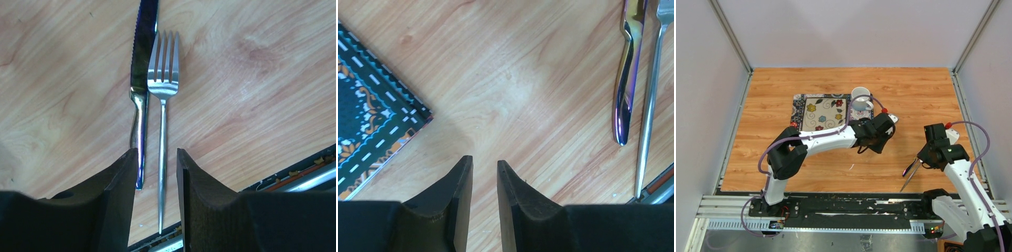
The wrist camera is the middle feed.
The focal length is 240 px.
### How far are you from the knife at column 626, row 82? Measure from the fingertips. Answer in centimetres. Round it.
approx. 15 cm

